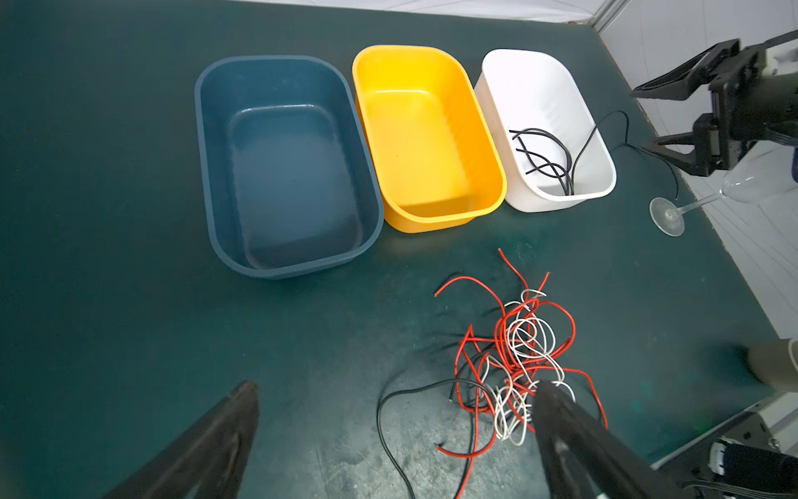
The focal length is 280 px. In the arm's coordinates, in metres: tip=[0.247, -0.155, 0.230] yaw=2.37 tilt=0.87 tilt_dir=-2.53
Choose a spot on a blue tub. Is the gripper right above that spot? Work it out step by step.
Blue tub: at (289, 181)
Spot straight below the gripper: (345, 374)
Offset right in the picture ~ -0.081 m
Offset up in the picture ~ 0.208 m
Picture right, in the arm's axes = (cos(yaw), sin(yaw)) = (cos(2.37), sin(2.37)) = (-0.717, 0.697)
Picture up, in the arm's axes = (-sin(yaw), cos(yaw)) = (-0.697, -0.717)
Move = offset right * picture right + offset up * picture up = -0.081 * (-0.717, 0.697) + 0.208 * (-0.697, -0.717) = (-0.087, -0.206) m
Target = tip + move = (0.247, -0.155) + (-0.087, -0.206) = (0.160, -0.361) m
Length of the move = sqrt((-0.087)**2 + (-0.206)**2) = 0.224 m
Lined up (within 0.02 m)? 0.224 >= 0.02, so no
